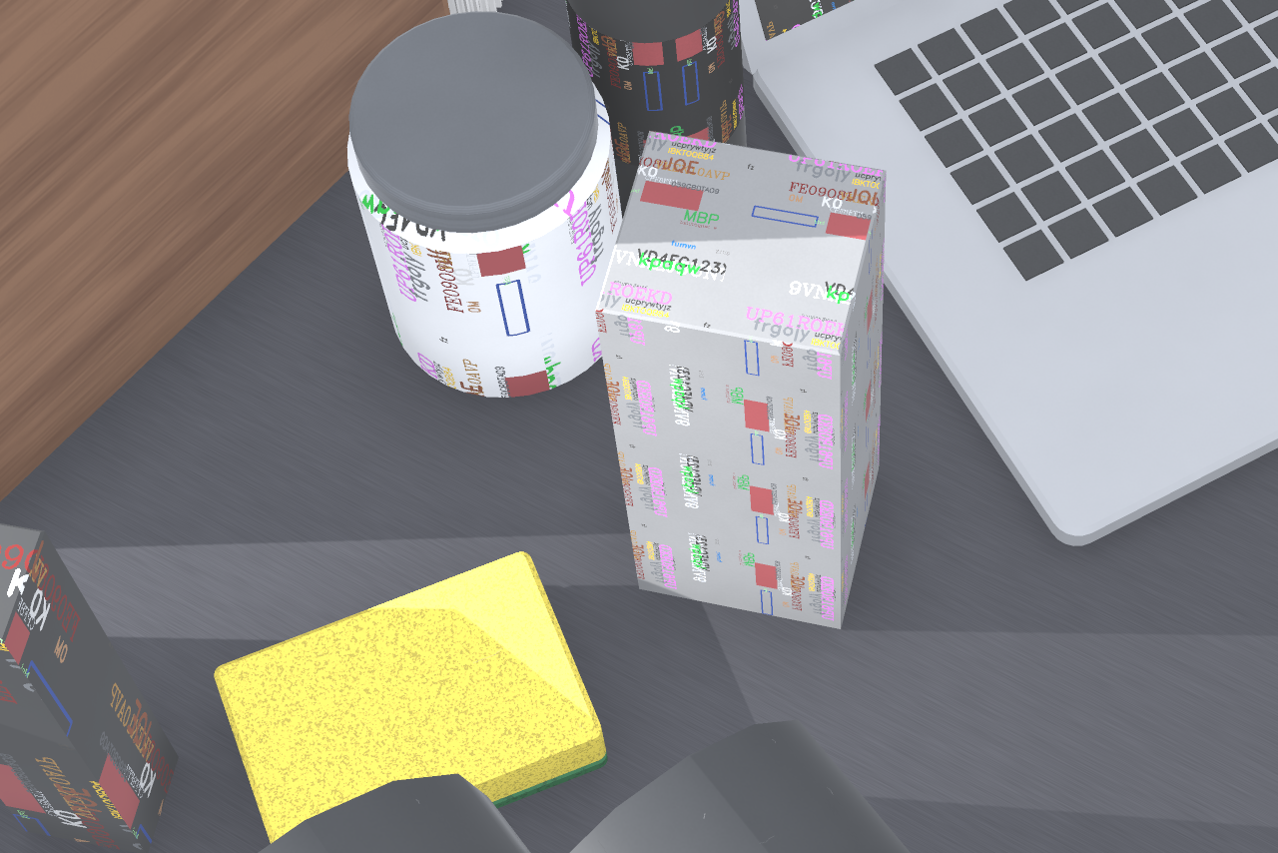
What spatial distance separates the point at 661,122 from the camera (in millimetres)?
934

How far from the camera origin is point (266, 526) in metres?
0.94

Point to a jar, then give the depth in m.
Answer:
[487, 200], 0.858 m

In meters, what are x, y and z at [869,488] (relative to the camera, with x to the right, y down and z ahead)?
(0.080, 0.022, 0.916)

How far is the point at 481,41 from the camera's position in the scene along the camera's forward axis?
2.917ft

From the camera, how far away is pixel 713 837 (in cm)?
67.1

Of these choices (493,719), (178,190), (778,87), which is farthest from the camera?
(778,87)

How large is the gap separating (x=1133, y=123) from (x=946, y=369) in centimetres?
12.5

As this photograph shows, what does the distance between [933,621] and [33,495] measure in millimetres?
327

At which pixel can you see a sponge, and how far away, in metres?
(415, 699), 0.877 metres

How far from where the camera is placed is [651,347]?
0.77m

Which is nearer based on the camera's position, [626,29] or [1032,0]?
[626,29]

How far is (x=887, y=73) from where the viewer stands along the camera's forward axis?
1.01 m

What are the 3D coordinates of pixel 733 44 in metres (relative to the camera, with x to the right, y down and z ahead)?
(0.033, -0.134, 0.924)

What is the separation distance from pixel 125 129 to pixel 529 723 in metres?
0.24

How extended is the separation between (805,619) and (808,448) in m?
0.12

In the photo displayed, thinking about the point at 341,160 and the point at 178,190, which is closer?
the point at 178,190

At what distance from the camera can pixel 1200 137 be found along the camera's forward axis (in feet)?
3.22

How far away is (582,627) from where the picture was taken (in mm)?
918
